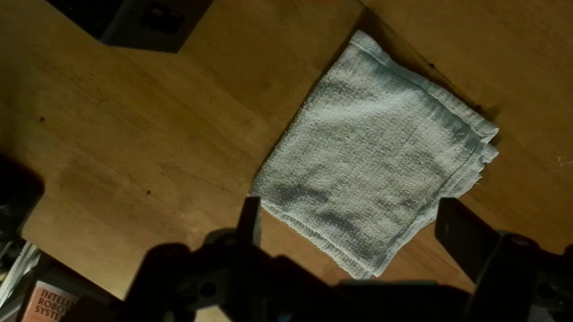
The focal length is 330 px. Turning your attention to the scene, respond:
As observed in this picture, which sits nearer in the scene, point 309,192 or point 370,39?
point 370,39

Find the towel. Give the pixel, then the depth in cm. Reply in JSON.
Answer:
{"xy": [371, 147], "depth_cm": 34.9}

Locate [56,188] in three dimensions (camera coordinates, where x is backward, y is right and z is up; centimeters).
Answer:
(-38.9, -27.4, -3.1)

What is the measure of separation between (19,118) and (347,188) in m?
0.373

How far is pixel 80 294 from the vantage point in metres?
0.807

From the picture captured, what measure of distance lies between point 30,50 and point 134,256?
0.840 feet

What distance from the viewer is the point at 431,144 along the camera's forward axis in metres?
0.344

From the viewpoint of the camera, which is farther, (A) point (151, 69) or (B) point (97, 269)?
(B) point (97, 269)

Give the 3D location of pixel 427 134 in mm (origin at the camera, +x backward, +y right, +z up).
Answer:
(-339, 144, 30)

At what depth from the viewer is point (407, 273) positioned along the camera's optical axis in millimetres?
404

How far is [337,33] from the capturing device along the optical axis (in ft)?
1.086

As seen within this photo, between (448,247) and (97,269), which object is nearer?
(448,247)

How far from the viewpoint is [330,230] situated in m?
0.383

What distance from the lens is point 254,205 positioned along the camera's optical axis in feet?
0.470

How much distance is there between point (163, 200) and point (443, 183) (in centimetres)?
31.6

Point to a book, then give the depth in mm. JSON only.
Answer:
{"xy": [49, 302], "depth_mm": 790}

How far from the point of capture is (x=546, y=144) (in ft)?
1.162

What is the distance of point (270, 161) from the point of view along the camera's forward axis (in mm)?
367

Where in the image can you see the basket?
(139,27)

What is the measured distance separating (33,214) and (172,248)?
1.317 feet
